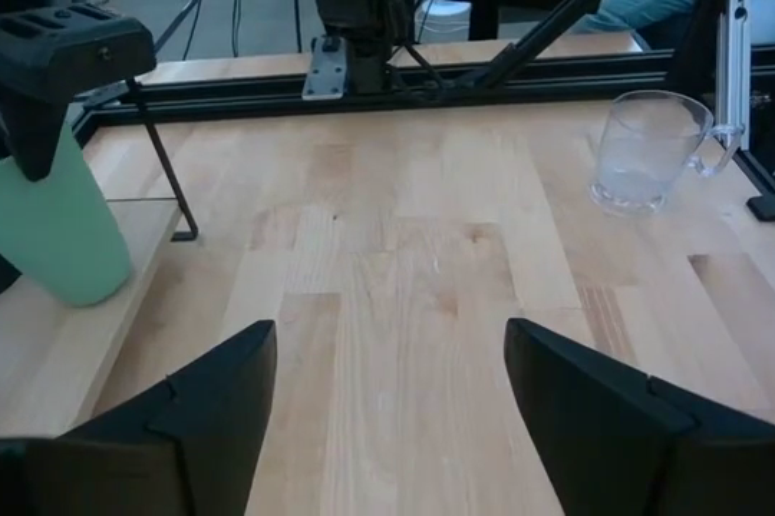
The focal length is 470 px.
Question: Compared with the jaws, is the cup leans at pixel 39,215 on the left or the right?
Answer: To reach the cup leans at pixel 39,215, the hand has to go left.

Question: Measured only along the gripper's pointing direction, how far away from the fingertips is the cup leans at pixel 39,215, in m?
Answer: The forward distance from the fingertips along the tool axis to the cup leans at pixel 39,215 is 0.175 m.

